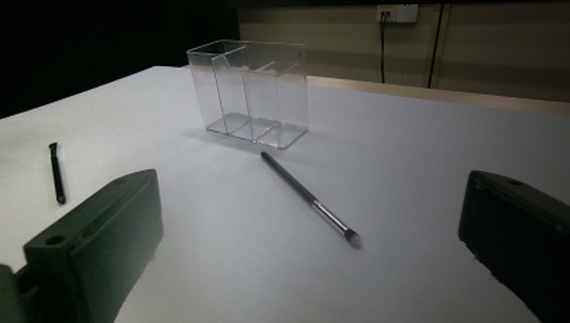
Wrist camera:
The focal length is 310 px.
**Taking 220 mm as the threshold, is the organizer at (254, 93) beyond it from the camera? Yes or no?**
yes

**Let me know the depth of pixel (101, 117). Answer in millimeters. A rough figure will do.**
470

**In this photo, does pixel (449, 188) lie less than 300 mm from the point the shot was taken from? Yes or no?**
yes

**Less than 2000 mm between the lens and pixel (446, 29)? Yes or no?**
yes

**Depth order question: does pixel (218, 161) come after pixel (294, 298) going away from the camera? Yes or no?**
yes

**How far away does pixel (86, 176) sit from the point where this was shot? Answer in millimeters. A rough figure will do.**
326

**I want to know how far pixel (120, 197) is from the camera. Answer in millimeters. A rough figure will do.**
70

